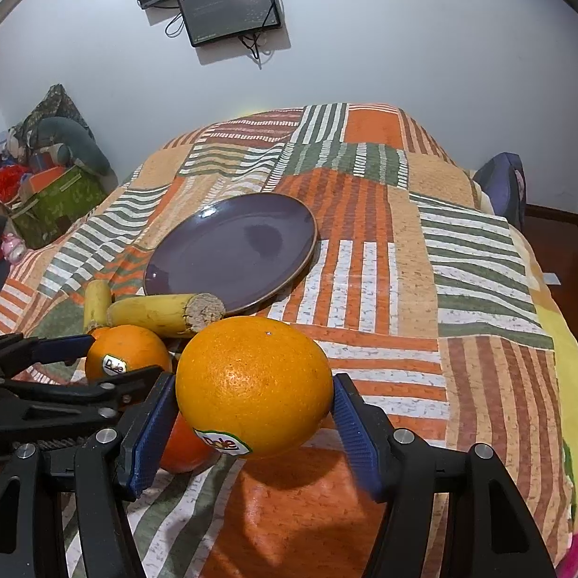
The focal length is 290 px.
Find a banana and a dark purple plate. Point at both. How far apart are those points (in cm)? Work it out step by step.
Banana: at (178, 315), depth ≈ 20.5 cm
Dark purple plate: at (243, 247), depth ≈ 31.8 cm
Offset across the image ≈ 8.4 cm
Depth offset = 31.8 − 20.5 = 11.3 cm
Total distance = √(offset across the image² + depth offset²) = √(8.4² + 11.3²) = 14.1 cm
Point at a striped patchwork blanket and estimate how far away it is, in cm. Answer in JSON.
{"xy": [421, 296], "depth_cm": 21.0}
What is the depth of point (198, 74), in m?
1.017
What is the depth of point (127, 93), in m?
1.106
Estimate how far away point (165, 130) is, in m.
1.260
